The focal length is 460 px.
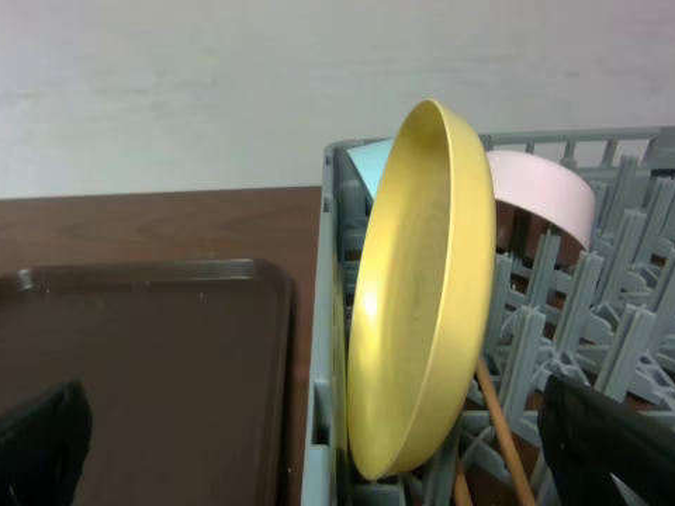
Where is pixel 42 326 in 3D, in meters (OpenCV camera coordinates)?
(-0.250, 0.063, 0.368)

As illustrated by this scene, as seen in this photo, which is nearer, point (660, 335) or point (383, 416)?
point (383, 416)

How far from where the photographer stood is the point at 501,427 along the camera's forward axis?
0.849 feet

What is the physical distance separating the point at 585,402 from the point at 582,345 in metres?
0.269

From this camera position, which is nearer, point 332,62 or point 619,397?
point 619,397

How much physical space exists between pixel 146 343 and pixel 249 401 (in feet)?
0.352

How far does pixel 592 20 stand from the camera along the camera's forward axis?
1.695ft

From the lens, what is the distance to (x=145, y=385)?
1.028ft

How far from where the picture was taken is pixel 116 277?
0.425 m

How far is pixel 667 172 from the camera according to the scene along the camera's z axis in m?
0.470

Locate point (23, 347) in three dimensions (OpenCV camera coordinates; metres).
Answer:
(-0.252, 0.076, 0.347)

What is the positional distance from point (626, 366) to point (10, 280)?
494 mm

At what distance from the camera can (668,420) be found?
0.272 meters

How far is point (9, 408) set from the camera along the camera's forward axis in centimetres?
29.5

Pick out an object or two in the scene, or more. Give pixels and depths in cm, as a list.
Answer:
- chopsticks (499, 420): 26.4 cm

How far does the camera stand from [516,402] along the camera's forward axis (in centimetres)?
26.9

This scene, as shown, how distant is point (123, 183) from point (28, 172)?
0.129m

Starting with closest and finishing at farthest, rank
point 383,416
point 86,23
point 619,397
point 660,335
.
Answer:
point 383,416
point 619,397
point 660,335
point 86,23
